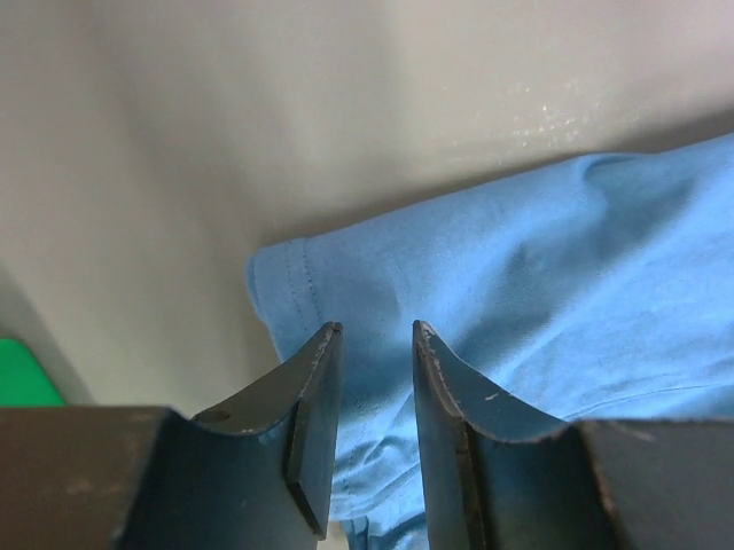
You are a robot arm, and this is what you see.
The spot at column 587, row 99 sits 16.5 centimetres from the camera.
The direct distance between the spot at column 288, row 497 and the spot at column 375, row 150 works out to 13.0 centimetres.
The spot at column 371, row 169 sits 16.8 centimetres from the camera.
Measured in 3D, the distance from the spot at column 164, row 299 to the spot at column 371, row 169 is 9.8 centimetres.
